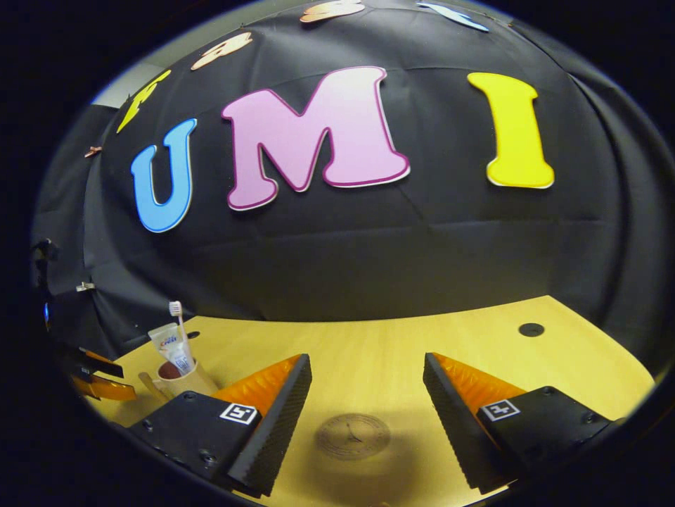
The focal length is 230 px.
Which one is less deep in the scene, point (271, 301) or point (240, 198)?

Point (240, 198).

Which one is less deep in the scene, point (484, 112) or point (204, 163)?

Point (484, 112).

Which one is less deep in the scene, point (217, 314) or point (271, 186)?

Point (271, 186).

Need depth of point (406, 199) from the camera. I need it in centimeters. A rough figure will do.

38 cm.

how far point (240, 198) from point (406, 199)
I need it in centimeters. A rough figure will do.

33 cm.

